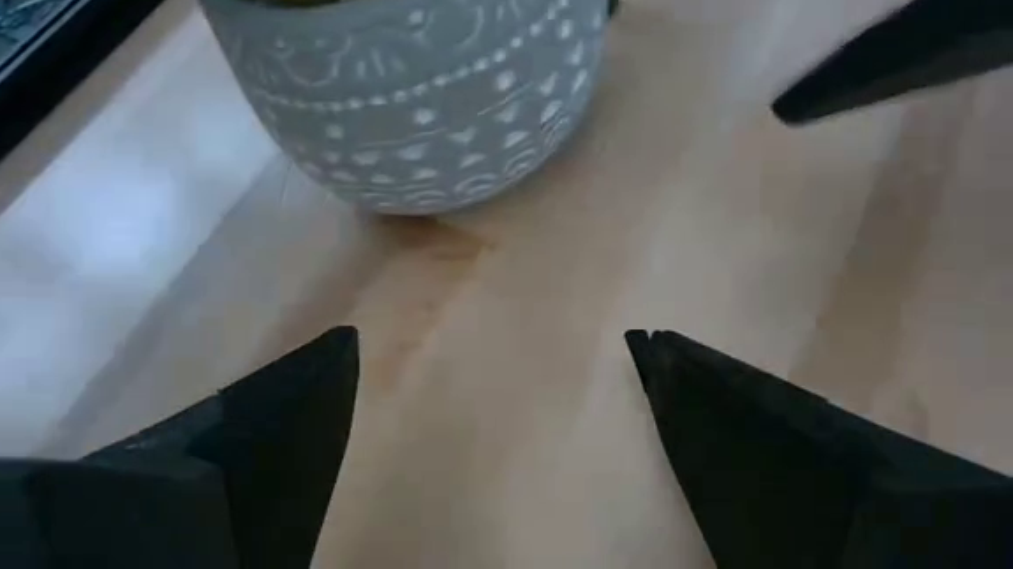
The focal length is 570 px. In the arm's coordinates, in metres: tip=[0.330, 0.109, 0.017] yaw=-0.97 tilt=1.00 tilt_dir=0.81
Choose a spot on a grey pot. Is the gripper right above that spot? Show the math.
Grey pot: at (420, 83)
Spot straight below the gripper: (543, 418)
Offset right in the picture ≈ -0.010 m
Offset up in the picture ≈ 0.053 m
Picture right, in the arm's axes = (cos(yaw), sin(yaw)) = (cos(-0.97), sin(-0.97)) = (0.565, -0.825)
Picture up, in the arm's axes = (-sin(yaw), cos(yaw)) = (0.825, 0.565)
Move = offset right × picture right + offset up × picture up = -0.010 × (0.565, -0.825) + 0.053 × (0.825, 0.565) = (0.038, 0.038) m
Goal = tip + move = (0.330, 0.109) + (0.038, 0.038) = (0.368, 0.147) m
Length of the move = √(0.038² + 0.038²) = 0.054 m
Lined up (within 0.02 m)? 0.054 ≥ 0.02, so no
